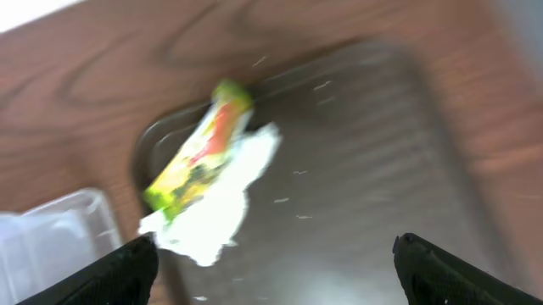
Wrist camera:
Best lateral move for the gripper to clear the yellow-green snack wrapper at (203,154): right.
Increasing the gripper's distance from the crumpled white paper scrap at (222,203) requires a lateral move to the right.
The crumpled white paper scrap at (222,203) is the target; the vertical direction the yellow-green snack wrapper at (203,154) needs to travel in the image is down.
